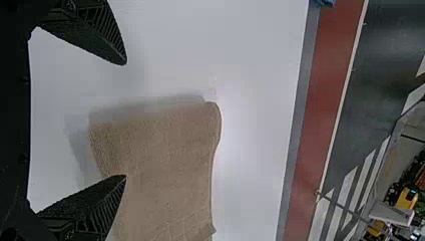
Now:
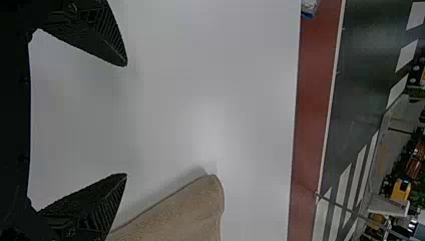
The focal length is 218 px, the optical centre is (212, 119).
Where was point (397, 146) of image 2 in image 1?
[408, 154]
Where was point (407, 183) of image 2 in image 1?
[414, 193]
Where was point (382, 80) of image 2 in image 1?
[400, 84]
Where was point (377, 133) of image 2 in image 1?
[388, 138]
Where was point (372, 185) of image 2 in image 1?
[377, 190]
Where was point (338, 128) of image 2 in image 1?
[347, 127]
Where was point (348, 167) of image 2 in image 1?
[354, 169]
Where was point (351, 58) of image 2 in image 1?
[369, 56]
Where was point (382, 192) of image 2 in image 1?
[386, 199]
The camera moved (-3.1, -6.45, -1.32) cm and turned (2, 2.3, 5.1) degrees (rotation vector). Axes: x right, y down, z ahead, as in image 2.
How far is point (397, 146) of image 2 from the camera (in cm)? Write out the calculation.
In image 1: (408, 154)
Lens distortion: small
Corrected for the turn = (408, 154) rotated by (-2, -2.3, -5.1) degrees = (396, 144)
Parallax in y = 144 - 146 = -2 px, too small to triangulate
Depth by eye: about 760.8 cm
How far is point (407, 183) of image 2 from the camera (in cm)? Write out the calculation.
In image 1: (414, 193)
Lens distortion: small
Corrected for the turn = (414, 193) rotated by (-2, -2.3, -5.1) degrees = (406, 181)
Parallax in y = 181 - 183 = -2 px, too small to triangulate
Depth by eye: about 691.4 cm
